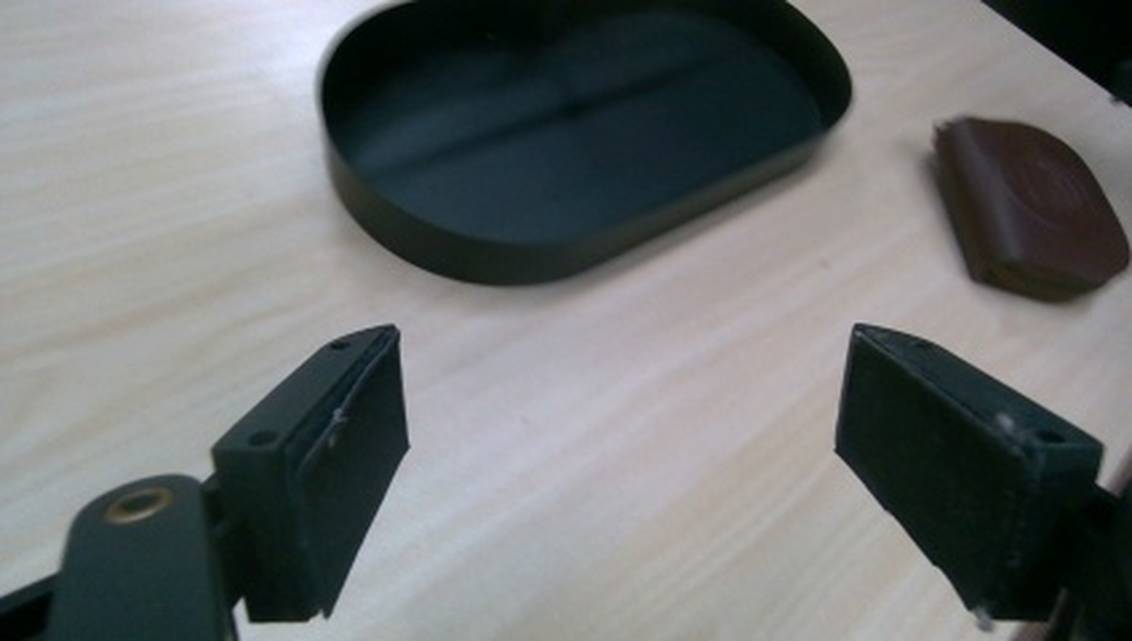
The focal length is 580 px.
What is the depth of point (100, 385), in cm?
18.1
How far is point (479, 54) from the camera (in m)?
0.303
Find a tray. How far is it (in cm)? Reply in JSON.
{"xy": [535, 255], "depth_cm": 21.8}
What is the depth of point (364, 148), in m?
0.254
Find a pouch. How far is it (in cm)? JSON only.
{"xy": [1029, 201], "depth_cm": 29.8}
